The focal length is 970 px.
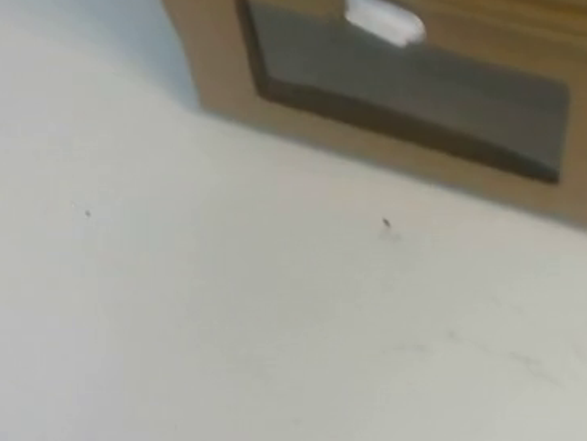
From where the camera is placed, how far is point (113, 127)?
63.4cm

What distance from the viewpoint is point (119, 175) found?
2.009ft

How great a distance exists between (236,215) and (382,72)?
0.132 meters

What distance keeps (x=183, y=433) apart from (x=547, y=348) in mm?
195

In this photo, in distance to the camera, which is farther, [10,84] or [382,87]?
[10,84]

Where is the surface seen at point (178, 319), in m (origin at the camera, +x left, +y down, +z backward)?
(0.065, 0.056, -0.548)

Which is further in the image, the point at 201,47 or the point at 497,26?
the point at 201,47

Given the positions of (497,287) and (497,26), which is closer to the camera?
(497,26)

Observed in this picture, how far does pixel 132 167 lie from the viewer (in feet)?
2.013

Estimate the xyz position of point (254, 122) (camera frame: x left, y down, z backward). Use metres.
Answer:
(0.024, -0.059, -0.593)

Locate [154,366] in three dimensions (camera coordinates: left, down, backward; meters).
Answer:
(0.077, 0.081, -0.536)

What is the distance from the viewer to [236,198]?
581 mm

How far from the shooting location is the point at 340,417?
0.492 m

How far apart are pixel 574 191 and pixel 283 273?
6.57 inches

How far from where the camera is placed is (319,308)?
52.9cm

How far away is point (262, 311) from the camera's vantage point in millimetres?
537

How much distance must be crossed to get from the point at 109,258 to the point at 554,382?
0.268 meters

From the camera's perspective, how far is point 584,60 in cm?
40.4

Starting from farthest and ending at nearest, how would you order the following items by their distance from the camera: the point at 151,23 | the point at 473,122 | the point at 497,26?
the point at 151,23, the point at 473,122, the point at 497,26

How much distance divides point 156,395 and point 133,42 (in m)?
0.259

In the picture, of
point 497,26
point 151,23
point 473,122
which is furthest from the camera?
point 151,23

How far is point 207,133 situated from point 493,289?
0.691 ft

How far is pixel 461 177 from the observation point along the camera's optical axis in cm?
52.7
